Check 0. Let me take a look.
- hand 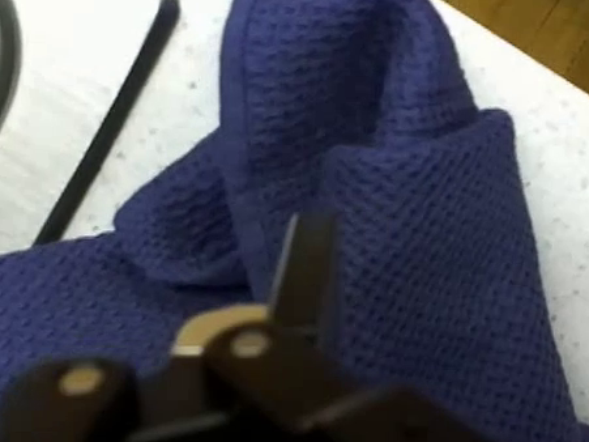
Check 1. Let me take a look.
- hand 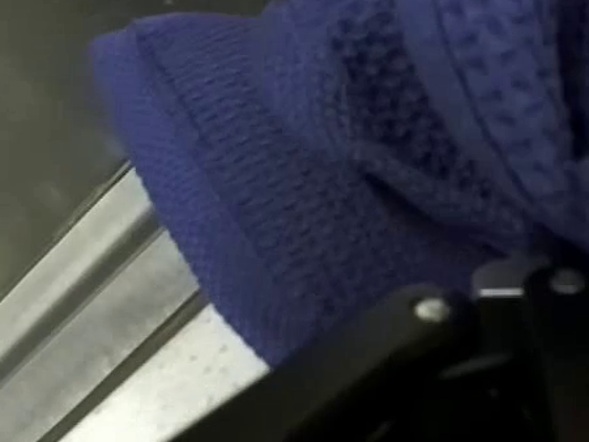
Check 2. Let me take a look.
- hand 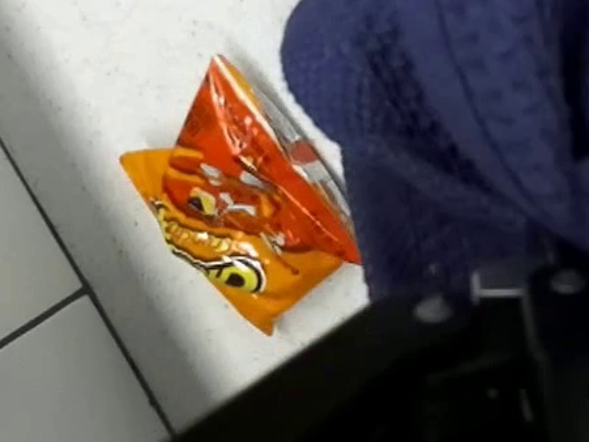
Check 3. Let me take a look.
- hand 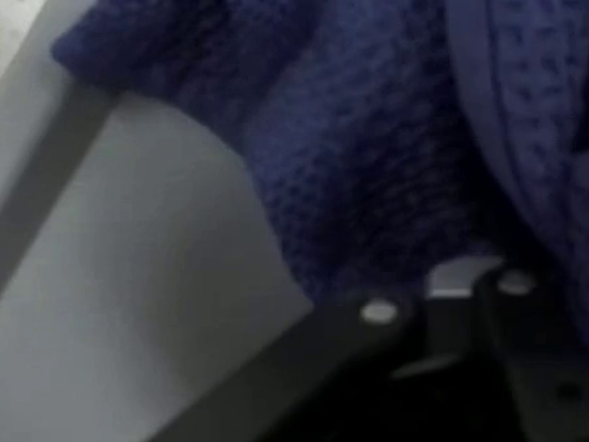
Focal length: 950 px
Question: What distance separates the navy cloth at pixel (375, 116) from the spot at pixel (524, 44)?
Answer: approximately 3.1 centimeters

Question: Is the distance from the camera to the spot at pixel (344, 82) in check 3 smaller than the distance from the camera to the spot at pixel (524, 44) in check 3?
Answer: no

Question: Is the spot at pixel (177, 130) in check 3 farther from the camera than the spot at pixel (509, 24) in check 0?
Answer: no

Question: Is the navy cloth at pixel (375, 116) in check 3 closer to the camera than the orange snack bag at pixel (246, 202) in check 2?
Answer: yes

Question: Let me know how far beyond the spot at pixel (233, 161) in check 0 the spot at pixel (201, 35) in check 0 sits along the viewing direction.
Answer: approximately 4.7 centimeters

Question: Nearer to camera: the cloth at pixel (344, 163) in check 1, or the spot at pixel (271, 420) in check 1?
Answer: the spot at pixel (271, 420) in check 1

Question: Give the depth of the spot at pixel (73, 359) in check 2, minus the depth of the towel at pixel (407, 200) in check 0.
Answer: 35.6 centimeters

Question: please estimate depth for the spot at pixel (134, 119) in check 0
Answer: approximately 31.7 centimeters

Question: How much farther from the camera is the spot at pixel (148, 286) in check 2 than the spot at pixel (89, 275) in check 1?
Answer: 25.0 centimeters

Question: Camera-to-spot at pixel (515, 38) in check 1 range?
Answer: approximately 12.9 centimeters

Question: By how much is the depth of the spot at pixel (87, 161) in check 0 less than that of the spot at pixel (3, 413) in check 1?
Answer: 4.9 centimeters

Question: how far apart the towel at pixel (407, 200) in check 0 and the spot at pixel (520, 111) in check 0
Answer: approximately 8.3 centimeters

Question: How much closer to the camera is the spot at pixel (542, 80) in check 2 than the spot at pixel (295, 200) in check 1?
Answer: 3.6 centimeters

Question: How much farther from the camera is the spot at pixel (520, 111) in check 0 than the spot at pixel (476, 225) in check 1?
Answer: 16.0 centimeters

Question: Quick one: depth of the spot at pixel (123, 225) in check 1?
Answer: approximately 33.2 centimeters

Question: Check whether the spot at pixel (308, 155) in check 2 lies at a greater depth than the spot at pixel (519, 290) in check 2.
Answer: yes

